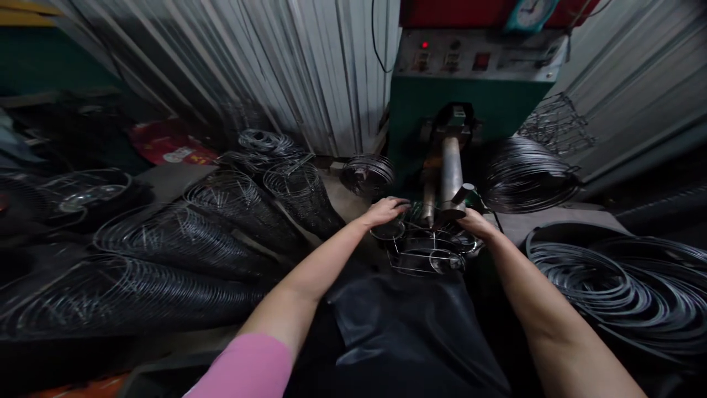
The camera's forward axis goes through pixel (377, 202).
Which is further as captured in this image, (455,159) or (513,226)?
(513,226)

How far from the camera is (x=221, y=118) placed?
3.744ft

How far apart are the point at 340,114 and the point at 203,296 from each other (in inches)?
50.25

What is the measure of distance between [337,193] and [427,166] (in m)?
0.911

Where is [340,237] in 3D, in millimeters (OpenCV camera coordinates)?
(-69, 87, 324)

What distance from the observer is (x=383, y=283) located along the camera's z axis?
18.43 inches

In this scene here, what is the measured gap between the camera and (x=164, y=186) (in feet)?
3.189

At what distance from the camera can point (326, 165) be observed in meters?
1.513

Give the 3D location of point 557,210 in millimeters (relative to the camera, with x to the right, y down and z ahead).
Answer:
(744, 47, 726)

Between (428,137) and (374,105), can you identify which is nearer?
(428,137)

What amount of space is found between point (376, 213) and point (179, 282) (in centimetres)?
63.8

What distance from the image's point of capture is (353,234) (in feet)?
1.094

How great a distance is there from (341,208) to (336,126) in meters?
0.777

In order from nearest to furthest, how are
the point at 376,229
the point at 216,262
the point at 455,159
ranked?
the point at 455,159 → the point at 216,262 → the point at 376,229

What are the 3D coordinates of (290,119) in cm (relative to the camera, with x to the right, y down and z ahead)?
(-59.2, -74.0, 118.4)

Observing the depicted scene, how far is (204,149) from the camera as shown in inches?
48.66

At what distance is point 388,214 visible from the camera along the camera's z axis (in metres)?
0.370

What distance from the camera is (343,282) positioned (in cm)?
45.6

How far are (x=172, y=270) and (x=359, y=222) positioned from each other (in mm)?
600

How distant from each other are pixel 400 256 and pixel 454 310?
1.993ft

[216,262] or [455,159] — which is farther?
[216,262]

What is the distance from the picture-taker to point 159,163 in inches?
41.45

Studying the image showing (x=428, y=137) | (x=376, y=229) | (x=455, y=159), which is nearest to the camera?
(x=455, y=159)
